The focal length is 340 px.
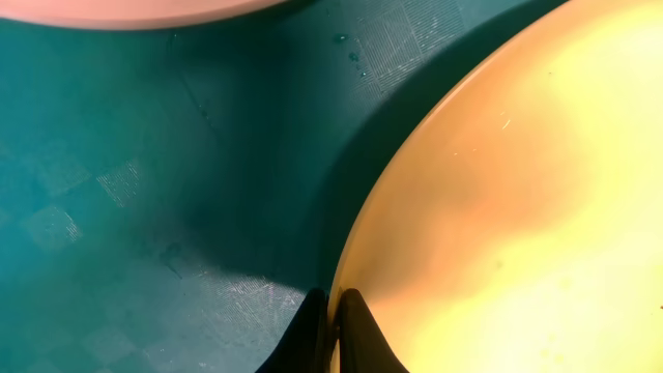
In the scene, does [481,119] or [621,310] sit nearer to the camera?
[481,119]

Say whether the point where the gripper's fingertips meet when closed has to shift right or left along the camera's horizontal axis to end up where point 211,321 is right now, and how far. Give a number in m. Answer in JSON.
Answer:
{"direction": "left", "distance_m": 0.036}

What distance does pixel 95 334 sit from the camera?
0.098 meters

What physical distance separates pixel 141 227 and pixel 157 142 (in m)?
0.024

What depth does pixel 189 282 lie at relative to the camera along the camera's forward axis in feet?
0.315

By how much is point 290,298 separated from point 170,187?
4.7 centimetres

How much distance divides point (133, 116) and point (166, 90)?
1.1 cm

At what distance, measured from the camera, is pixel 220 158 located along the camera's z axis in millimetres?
86

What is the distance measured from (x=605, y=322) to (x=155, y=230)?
0.148 m

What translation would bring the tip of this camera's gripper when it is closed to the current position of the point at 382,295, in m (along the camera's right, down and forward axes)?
(0.016, -0.001, 0.007)

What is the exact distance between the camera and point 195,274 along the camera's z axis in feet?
0.313

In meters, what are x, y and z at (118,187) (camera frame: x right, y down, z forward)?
(-0.055, 0.000, 0.086)

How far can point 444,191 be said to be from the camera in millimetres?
94

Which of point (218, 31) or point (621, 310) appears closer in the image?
point (218, 31)

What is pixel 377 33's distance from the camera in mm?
81

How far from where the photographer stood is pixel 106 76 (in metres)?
0.079

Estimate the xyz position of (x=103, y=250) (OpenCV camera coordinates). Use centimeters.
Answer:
(-6.3, 1.7, 9.1)

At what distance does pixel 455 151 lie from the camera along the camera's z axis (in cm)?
9.1

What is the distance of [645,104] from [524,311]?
70 mm

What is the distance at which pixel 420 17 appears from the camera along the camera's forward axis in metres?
0.081

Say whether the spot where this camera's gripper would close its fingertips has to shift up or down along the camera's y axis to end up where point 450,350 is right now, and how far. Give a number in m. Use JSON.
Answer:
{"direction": "down", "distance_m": 0.020}

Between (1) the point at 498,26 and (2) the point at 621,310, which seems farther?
(2) the point at 621,310

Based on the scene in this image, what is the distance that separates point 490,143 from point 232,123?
2.70 inches

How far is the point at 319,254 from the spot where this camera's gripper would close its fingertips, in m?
0.015

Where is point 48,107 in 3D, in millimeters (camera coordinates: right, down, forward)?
(-68, -19, 79)
